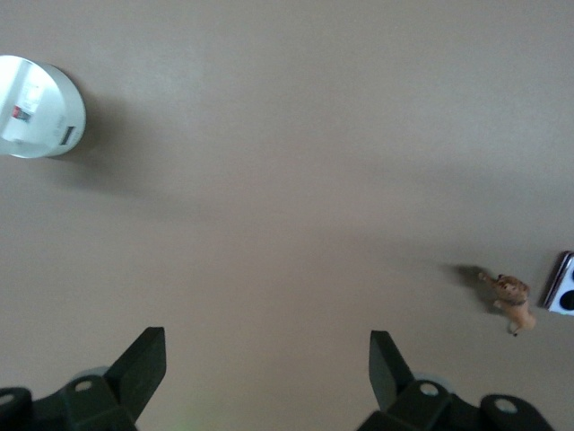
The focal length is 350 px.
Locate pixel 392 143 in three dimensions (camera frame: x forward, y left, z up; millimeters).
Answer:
(433, -128, 95)

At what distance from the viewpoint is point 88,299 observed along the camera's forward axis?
515mm

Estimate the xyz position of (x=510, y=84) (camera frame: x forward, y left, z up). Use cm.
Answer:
(40.7, -26.1, 15.9)

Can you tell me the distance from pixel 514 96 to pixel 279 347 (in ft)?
1.492

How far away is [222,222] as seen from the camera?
472 millimetres

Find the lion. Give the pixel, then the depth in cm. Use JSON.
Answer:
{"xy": [511, 297], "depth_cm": 40.3}

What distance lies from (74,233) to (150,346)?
1.423ft

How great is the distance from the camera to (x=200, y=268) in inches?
19.36

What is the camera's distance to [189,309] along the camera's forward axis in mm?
510

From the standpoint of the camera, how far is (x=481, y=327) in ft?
1.618

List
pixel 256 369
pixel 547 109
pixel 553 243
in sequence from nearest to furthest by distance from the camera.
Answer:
1. pixel 547 109
2. pixel 553 243
3. pixel 256 369

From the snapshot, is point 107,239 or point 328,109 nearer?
point 328,109

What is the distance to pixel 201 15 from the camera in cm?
40.6

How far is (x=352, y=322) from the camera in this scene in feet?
1.647

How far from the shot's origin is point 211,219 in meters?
0.472

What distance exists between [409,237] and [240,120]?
10.53 inches

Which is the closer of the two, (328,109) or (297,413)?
(328,109)

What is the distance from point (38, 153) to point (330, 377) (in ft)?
1.649
